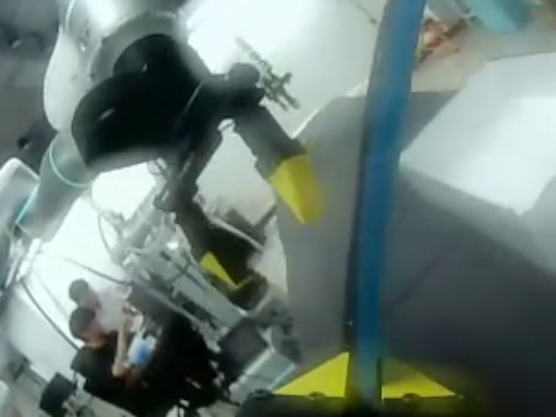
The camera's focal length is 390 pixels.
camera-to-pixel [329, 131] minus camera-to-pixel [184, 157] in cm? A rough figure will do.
The extra depth of pixel [329, 131] over pixel [184, 157] is 165 centimeters.
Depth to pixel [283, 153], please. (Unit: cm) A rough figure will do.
Pixel [283, 153] lies at roughly 22 centimeters from the camera.
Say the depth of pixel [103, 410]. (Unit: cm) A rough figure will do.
Pixel [103, 410] is at a depth of 417 centimeters.
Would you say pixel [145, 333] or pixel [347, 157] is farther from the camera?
Between pixel [145, 333] and pixel [347, 157], the more distant from the lens is pixel [145, 333].
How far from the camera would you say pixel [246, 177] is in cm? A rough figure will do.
From the lens, pixel [246, 177] is about 470 centimeters away.
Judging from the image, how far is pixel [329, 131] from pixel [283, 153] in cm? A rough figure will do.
The distance separating pixel [329, 131] and pixel [283, 153] is roughly 176 centimeters.
